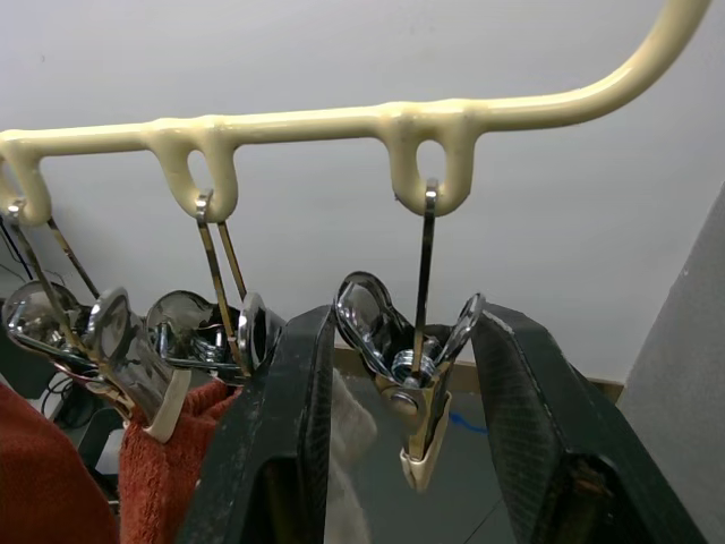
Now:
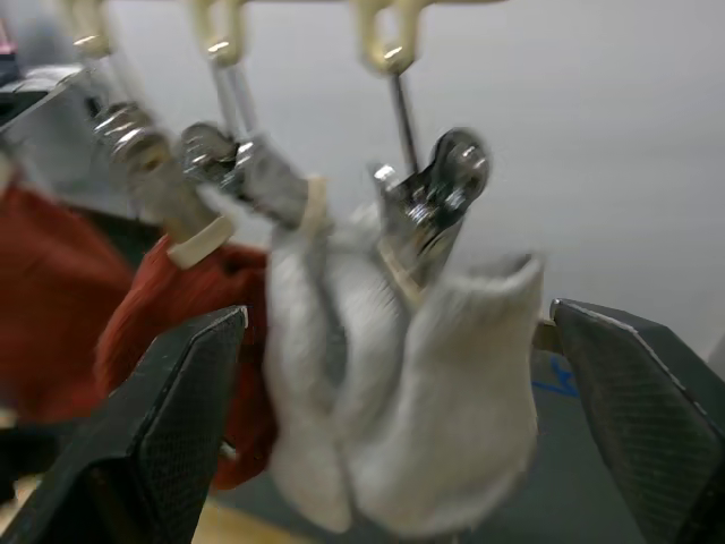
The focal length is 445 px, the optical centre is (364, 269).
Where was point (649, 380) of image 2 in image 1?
on the gripper
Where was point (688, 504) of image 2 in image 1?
on the gripper
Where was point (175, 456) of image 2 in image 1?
on the gripper
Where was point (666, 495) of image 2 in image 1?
on the gripper
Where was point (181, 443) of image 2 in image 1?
on the gripper
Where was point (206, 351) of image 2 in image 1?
on the gripper
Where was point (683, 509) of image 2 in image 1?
on the gripper
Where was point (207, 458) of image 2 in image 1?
on the gripper
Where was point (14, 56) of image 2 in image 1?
out of view
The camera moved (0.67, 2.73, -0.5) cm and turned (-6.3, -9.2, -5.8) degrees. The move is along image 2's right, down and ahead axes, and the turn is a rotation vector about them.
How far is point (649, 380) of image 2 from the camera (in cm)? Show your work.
Same point in image 1: it moves with the camera, so can't triangulate
Depth by eye ≈ 7.0 cm
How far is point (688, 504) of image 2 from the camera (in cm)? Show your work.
Same point in image 1: it moves with the camera, so can't triangulate
Depth by eye ≈ 6.5 cm
